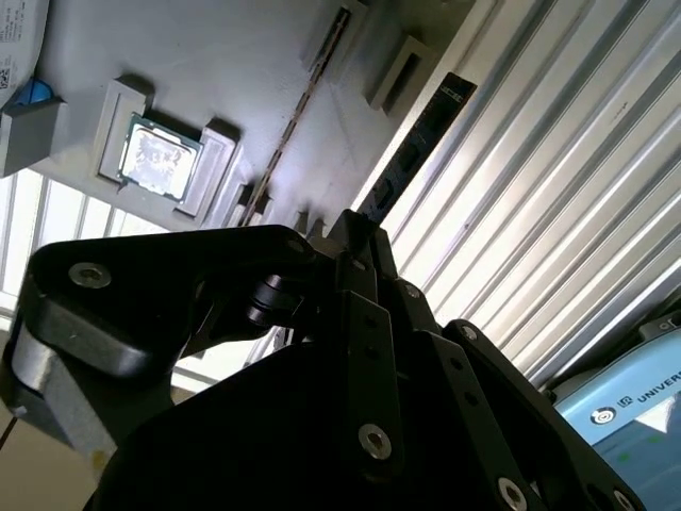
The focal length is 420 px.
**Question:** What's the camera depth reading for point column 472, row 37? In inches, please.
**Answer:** approximately 8.2 inches

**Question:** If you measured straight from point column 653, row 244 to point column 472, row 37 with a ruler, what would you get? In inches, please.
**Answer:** approximately 7.1 inches

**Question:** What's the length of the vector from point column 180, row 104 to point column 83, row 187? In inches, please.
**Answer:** approximately 3.1 inches

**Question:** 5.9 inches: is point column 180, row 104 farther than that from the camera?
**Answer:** yes

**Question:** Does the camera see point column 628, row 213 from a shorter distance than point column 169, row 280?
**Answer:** no

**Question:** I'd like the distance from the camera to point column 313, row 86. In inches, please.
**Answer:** approximately 8.3 inches

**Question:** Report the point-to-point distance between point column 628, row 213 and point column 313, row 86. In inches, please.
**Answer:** approximately 8.1 inches

